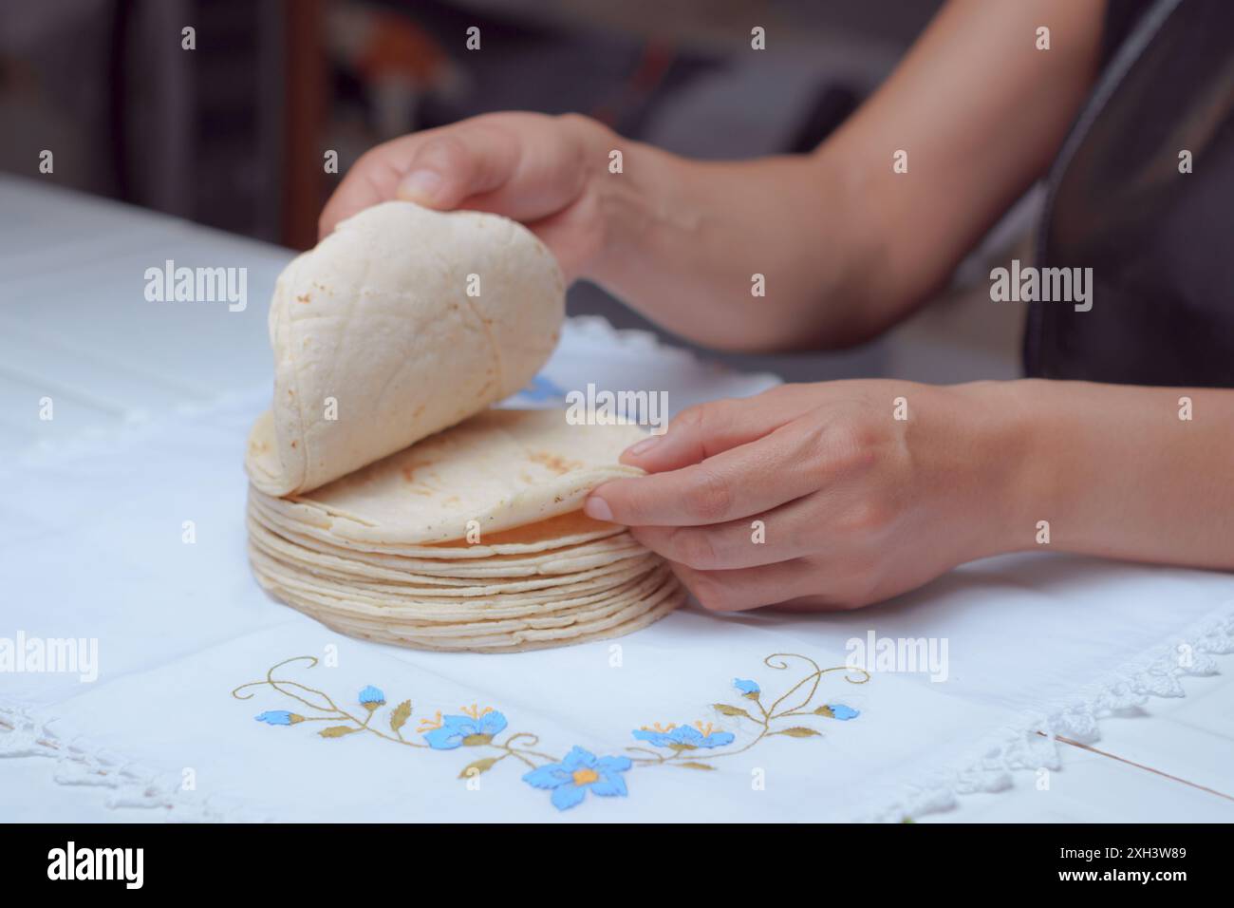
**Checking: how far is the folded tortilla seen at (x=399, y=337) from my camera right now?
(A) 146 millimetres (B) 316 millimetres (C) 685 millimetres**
C

